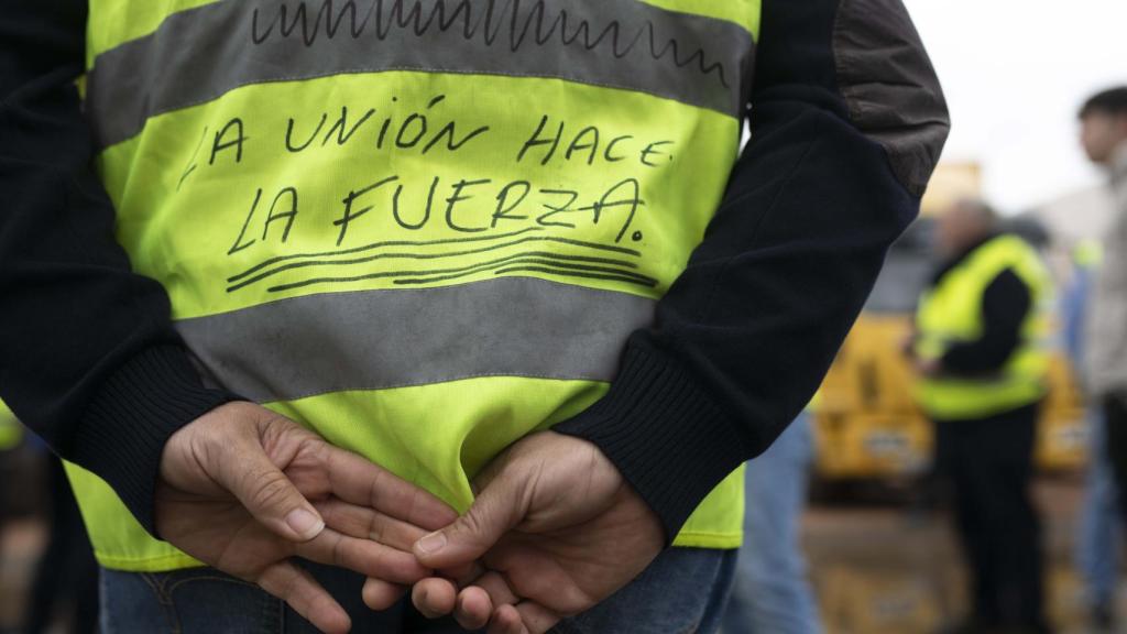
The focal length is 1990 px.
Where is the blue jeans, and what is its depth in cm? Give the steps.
Position in the image: (254, 612)
Endpoints: (101, 607), (723, 598)
Size in pixels = sqrt((723 - 101)**2 + (607 - 598)**2) = 622 px
Actual size ~ 40.5 cm
Depth = focal length * actual size / size in pixels = 1990 * 40.5 / 622 = 129.6 cm
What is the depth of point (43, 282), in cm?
124.1
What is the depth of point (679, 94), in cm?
131.3
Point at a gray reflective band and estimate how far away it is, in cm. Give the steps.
Position in the image: (417, 338)
Endpoints: (194, 352), (650, 321)
Size in pixels = sqrt((650 - 194)**2 + (352 - 321)**2) = 457 px
Actual size ~ 28.4 cm
Depth = focal length * actual size / size in pixels = 1990 * 28.4 / 457 = 123.7 cm
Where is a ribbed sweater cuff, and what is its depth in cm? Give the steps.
Position in the image: (662, 435)
Endpoints: (616, 378), (707, 493)
Size in pixels = sqrt((707 - 616)**2 + (493 - 378)**2) = 147 px
Actual size ~ 9.0 cm
Depth = focal length * actual size / size in pixels = 1990 * 9.0 / 147 = 121.8 cm
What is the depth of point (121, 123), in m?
1.33
